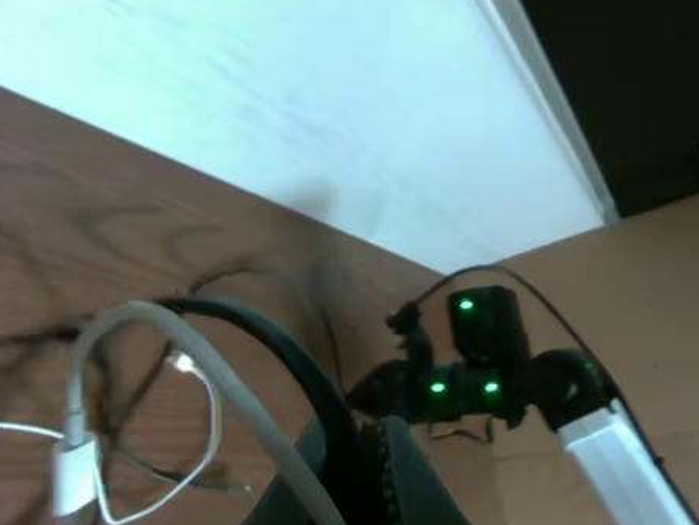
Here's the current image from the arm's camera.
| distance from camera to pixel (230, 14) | 0.40 m. |
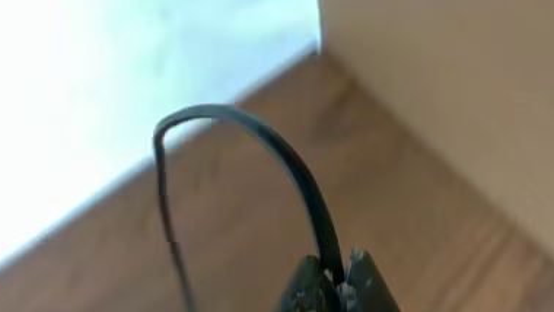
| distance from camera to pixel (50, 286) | 0.47 m. |
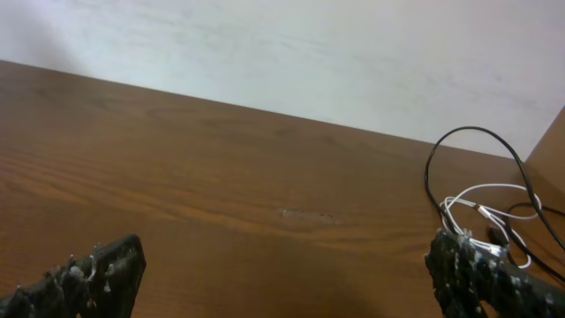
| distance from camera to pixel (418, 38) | 0.53 m. |
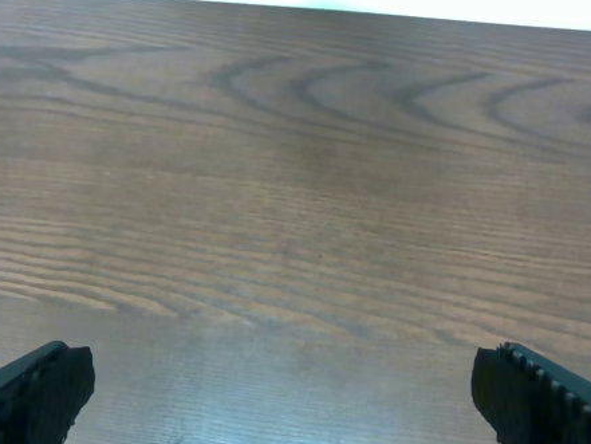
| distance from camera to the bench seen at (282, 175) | 0.45 m. |
